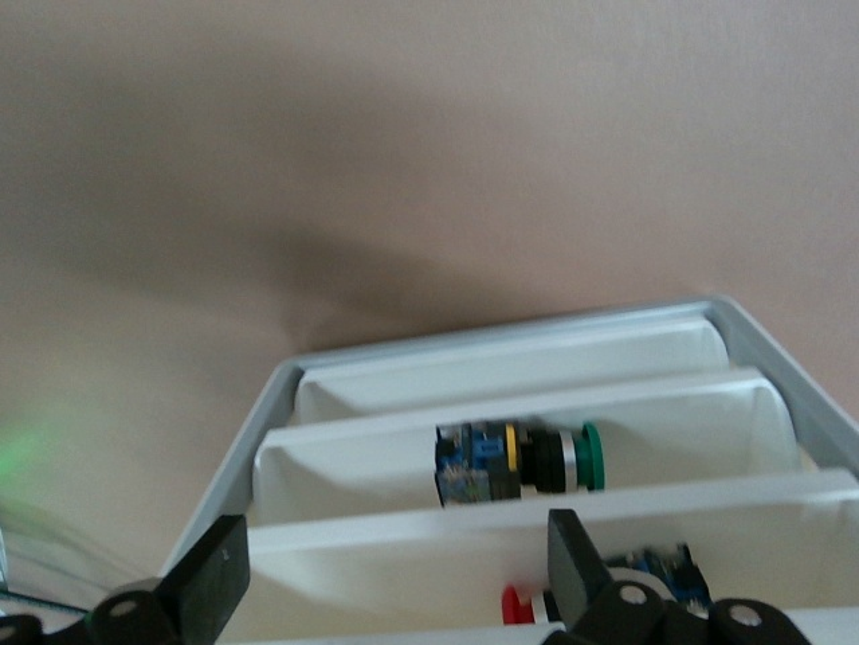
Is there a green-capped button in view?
yes
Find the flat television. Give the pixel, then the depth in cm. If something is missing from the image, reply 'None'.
None
